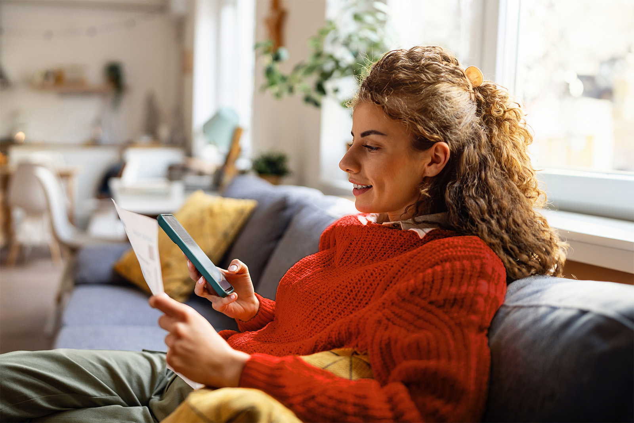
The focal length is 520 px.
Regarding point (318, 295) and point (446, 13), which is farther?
point (446, 13)

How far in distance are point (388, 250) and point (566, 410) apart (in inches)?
15.0

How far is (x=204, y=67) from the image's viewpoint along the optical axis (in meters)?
5.74

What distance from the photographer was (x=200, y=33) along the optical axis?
5645 mm

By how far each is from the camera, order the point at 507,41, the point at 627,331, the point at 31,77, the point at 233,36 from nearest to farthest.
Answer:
the point at 627,331, the point at 507,41, the point at 233,36, the point at 31,77

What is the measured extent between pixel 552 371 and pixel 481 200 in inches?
12.4

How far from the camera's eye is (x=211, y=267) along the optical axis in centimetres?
86

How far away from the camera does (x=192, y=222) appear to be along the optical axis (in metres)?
2.12

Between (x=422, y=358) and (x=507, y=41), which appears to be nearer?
(x=422, y=358)

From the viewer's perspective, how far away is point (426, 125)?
2.84 feet

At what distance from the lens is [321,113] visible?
254cm

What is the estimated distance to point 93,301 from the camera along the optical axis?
194cm

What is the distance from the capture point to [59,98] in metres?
7.03

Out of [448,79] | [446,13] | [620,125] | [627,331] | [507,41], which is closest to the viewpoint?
[627,331]

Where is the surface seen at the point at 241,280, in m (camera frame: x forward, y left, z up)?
(1.04, 0.15, -0.14)

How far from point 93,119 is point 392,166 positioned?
7157 millimetres

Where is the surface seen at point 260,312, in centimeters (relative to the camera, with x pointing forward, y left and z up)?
(109, 12, -21)

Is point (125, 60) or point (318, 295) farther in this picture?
point (125, 60)

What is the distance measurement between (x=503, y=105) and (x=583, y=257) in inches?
17.0

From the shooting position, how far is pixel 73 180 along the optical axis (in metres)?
5.18

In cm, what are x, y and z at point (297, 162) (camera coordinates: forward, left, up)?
(296, 11, 28)

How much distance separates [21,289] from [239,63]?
2725mm

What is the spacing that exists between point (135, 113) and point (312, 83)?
17.3 ft
